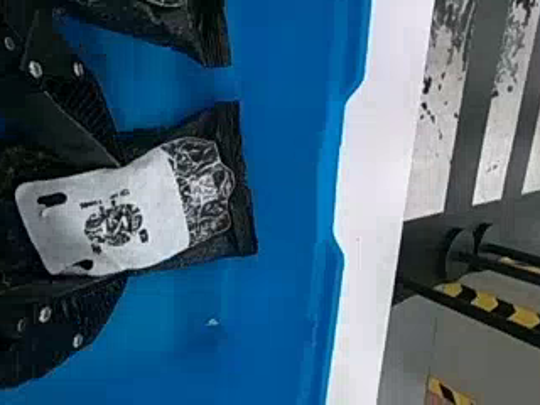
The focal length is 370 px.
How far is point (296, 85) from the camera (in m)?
0.19
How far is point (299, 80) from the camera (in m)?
0.19
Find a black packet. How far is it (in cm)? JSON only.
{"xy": [179, 24], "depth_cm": 16.0}
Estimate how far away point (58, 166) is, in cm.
16.2
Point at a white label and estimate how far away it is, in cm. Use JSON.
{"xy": [102, 215], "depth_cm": 16.3}
